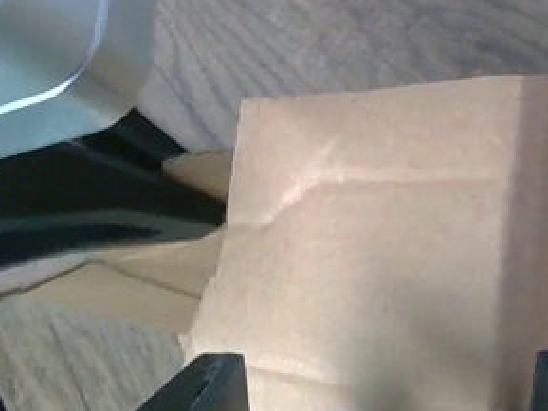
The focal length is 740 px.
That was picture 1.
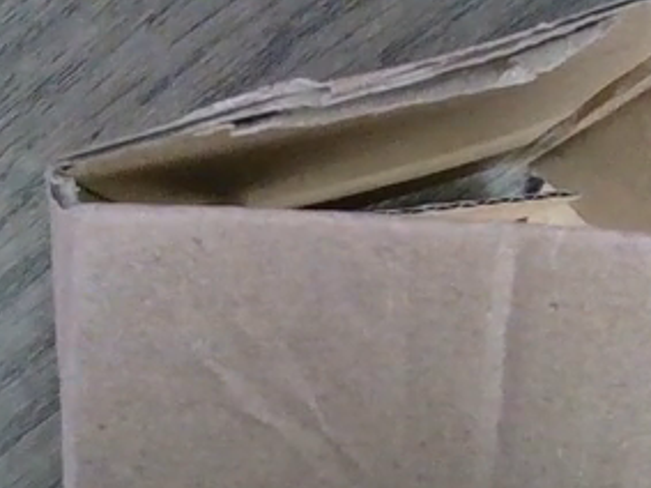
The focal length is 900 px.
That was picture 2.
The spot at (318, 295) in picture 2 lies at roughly 6.5 cm from the camera.
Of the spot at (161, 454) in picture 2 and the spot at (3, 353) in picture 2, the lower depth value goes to the spot at (161, 454) in picture 2.
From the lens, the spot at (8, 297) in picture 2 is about 16.6 cm away.
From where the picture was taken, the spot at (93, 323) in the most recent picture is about 6.5 cm away.
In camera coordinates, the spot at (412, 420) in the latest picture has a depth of 6.6 cm.
